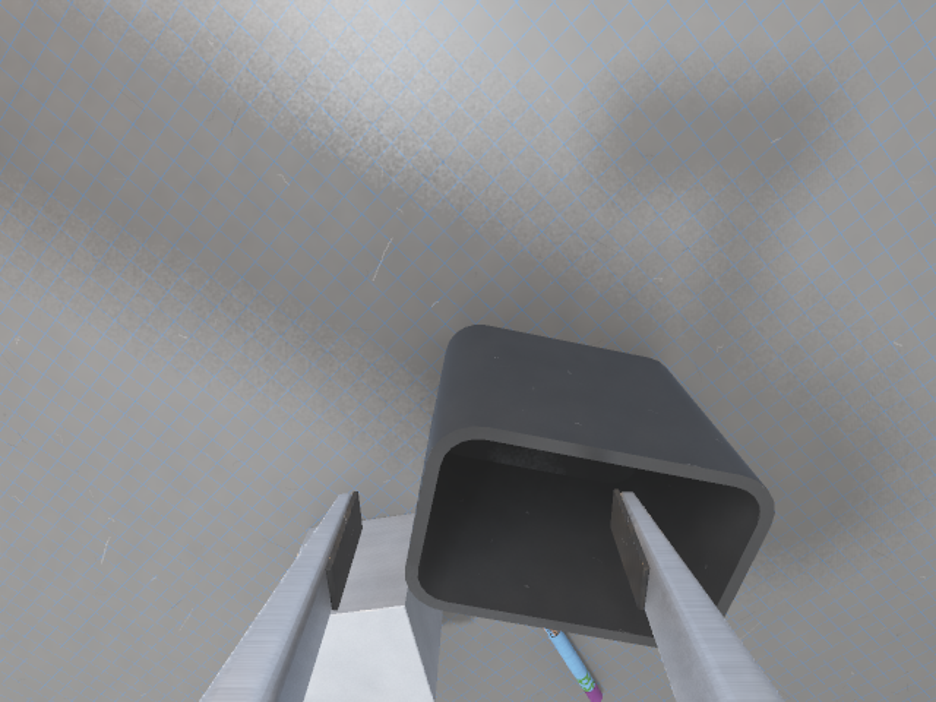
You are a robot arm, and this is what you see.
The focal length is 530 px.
1. What left/right and up/down correction puts the pen at column 575, row 664 dead ahead of the jaws?
[A] 2.1 in right, 6.7 in down
[B] 2.1 in right, 6.7 in up
[C] 2.1 in left, 6.7 in down
[D] 2.1 in left, 6.7 in up
A
2. What is the remaining forward travel for the fingers to reach the block at column 378, row 626?
[A] 0.1 in
[B] 1.4 in
[C] 0.3 in
[D] 0.6 in
B
3. Relative move from jaws to pixel column 185, row 234?
[A] 4.9 in left, 2.4 in down, 3.7 in forward
[B] 4.9 in left, 2.4 in up, 3.7 in forward
[C] 4.9 in right, 2.4 in up, 3.7 in forward
[D] 4.9 in right, 2.4 in down, 3.7 in forward
B
4. To center the gripper on the block at column 378, row 626, go left or right?
[A] right
[B] left
B
5. What 3D move, in the hand's own frame, puts the fingertips on pixel column 123, row 568?
[A] 7.6 in left, 4.6 in up, 3.7 in forward
[B] 7.6 in right, 4.6 in up, 3.7 in forward
[C] 7.6 in right, 4.6 in down, 3.7 in forward
[D] 7.6 in left, 4.6 in down, 3.7 in forward
D
6. What left/right and up/down correction puts pixel column 786, row 654 dead ahead of the jaws?
[A] 6.7 in right, 6.7 in up
[B] 6.7 in left, 6.7 in down
[C] 6.7 in right, 6.7 in down
[D] 6.7 in left, 6.7 in up
C
7. Tell me whether the jaws would still fall short of the bin at column 556, row 508 once pushed 2 in along their axis.
[A] No
[B] Yes
B
